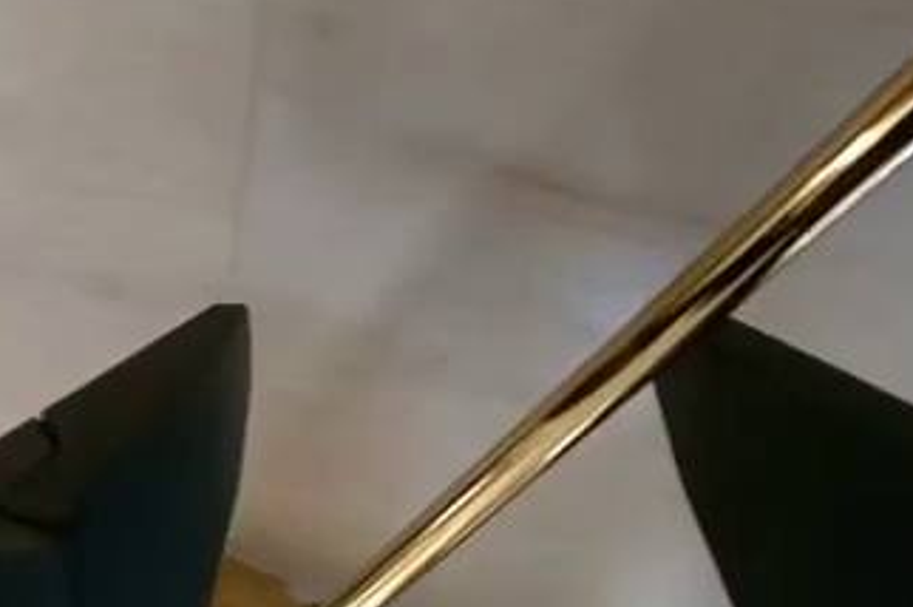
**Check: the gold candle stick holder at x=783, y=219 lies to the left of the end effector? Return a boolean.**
False

